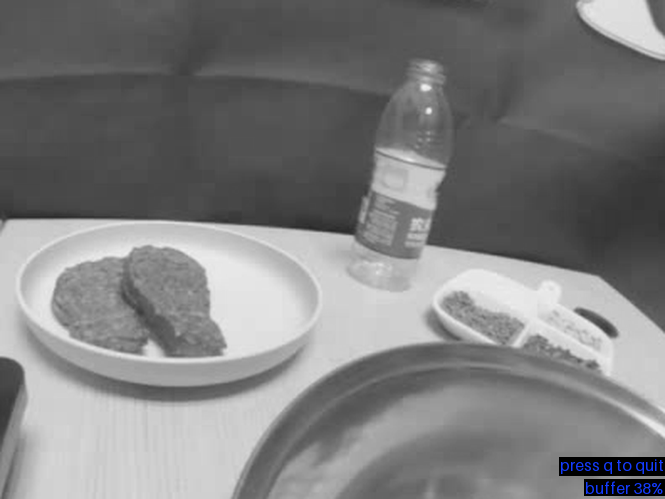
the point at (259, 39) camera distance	0.511 meters.
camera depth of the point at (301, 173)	0.584 meters.
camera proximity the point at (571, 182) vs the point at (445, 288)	The point at (445, 288).
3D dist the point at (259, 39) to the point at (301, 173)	0.171 meters.
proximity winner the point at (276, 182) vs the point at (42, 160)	The point at (42, 160).
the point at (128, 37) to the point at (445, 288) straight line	0.393 meters.
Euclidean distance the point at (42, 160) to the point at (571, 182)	0.641 meters.
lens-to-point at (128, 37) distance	0.466 meters.
